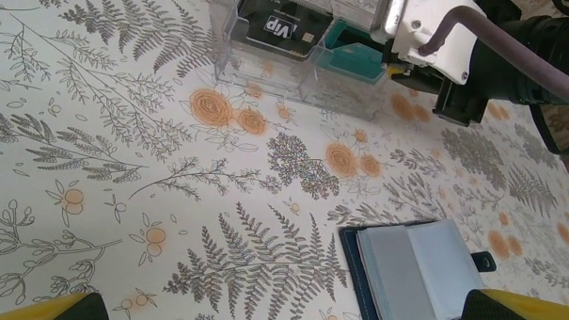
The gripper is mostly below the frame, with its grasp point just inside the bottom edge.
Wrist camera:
Seen from the wrist camera, the teal credit card located at (354,56) is offset from the fingertips by 76 mm right.
Measured along the approach axis, the fingertips are short of the teal credit card located at (354,56) by 322 mm.
Looking through the wrist camera, the vertical separation between the gripper's forward line and the teal credit card located at (354,56) is 18 mm up.
